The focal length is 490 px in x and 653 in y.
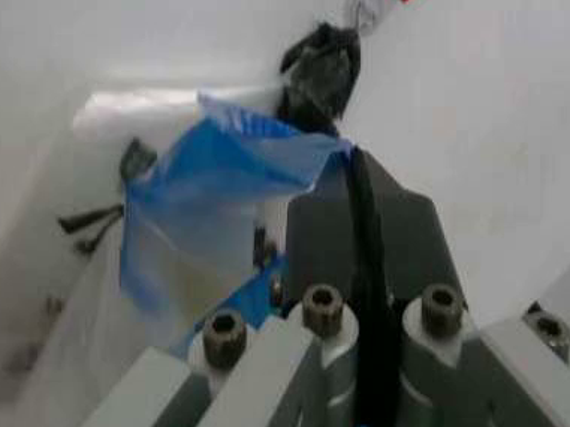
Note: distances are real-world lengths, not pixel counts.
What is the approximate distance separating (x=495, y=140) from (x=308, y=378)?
542 millimetres

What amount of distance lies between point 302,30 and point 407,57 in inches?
4.50

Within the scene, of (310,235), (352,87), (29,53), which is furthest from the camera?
(352,87)

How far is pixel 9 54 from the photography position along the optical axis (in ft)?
1.219

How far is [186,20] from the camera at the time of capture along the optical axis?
39.4 centimetres

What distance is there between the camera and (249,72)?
1.411 ft

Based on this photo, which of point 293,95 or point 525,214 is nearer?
point 293,95

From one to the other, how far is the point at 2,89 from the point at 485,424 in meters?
0.407

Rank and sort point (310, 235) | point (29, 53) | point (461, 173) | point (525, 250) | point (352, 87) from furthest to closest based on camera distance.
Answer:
point (525, 250) > point (461, 173) > point (352, 87) > point (29, 53) > point (310, 235)

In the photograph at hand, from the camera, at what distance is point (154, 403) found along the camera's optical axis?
0.072m

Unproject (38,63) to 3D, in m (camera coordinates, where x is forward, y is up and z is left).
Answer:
(0.380, 0.087, 0.190)

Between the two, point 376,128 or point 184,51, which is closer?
point 184,51

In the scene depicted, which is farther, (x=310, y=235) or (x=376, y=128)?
(x=376, y=128)

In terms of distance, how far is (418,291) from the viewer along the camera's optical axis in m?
0.094

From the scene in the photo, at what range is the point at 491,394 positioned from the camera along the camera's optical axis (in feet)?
0.242

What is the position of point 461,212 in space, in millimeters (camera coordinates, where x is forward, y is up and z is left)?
(597, 1, -223)

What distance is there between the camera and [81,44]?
38.2cm

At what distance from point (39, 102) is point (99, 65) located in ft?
0.173

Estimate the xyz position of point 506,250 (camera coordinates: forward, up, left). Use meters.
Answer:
(0.661, -0.039, -0.310)

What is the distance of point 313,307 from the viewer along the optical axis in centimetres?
8.8

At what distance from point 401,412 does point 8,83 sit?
0.387m

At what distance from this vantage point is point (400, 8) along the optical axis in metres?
0.441
